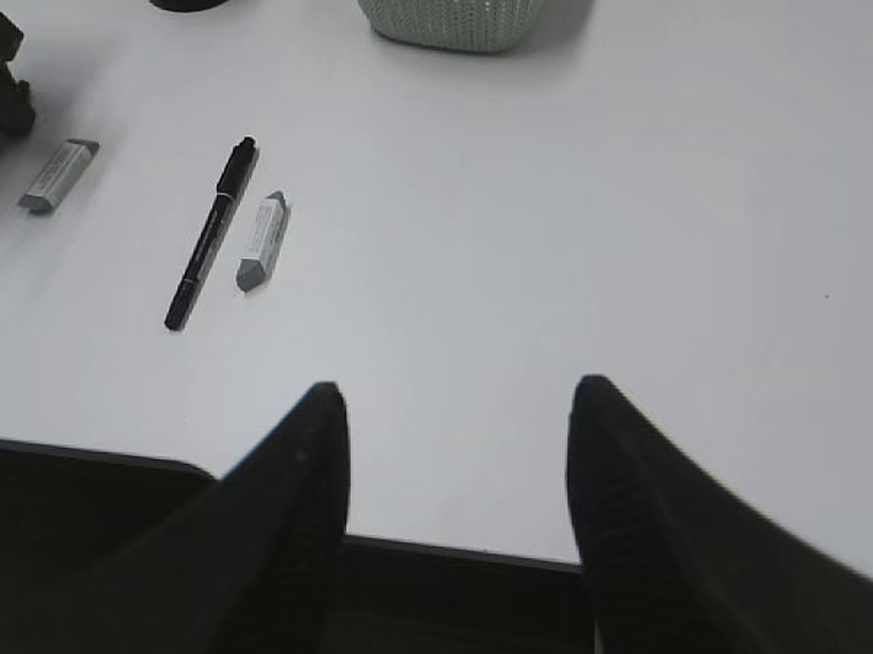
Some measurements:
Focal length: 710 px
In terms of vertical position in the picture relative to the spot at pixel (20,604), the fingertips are further up.
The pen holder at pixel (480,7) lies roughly 41 cm from the fingertips.
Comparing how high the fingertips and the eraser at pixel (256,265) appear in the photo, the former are lower.
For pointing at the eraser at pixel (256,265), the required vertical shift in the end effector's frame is down.
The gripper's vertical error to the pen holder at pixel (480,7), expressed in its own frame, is 4 cm up.
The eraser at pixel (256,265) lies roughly 30 cm from the fingertips.
